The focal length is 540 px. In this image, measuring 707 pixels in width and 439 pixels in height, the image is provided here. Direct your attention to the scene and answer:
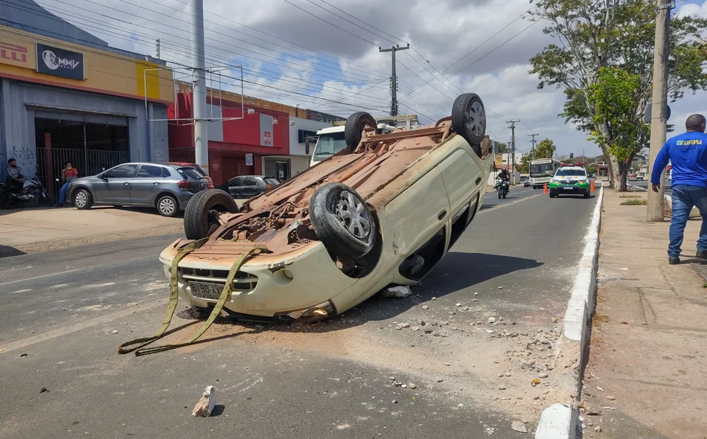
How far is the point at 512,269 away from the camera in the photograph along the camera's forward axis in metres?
6.92

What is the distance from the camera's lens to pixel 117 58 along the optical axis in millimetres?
21062

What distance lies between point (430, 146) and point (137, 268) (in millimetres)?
4741

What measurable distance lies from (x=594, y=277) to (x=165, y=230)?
11.2 metres

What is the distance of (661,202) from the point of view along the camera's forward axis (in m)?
12.7

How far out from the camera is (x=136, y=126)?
22297 mm

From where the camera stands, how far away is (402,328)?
444 cm

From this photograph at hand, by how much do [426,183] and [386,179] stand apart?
0.42 metres

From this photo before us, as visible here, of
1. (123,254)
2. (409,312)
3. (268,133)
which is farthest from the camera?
(268,133)

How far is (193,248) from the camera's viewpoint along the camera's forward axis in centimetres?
466

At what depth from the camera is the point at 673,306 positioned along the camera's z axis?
5125mm

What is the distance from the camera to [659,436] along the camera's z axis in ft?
9.23

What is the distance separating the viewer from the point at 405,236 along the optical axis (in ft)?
16.5

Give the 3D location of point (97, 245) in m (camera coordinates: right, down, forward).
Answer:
(-5.43, 0.54, 11.38)

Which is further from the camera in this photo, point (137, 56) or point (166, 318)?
point (137, 56)

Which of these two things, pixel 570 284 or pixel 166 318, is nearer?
pixel 166 318

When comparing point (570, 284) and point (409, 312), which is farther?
point (570, 284)

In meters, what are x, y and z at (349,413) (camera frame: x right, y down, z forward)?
(-0.02, 1.09, 3.01)

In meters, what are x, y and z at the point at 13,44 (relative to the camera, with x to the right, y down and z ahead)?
(-11.11, -5.72, 17.52)

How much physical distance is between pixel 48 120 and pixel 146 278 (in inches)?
638

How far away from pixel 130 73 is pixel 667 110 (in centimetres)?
1897

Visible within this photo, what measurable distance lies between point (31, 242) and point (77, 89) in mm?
10209

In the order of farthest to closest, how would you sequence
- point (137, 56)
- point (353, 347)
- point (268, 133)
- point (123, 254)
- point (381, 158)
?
point (268, 133), point (137, 56), point (123, 254), point (381, 158), point (353, 347)
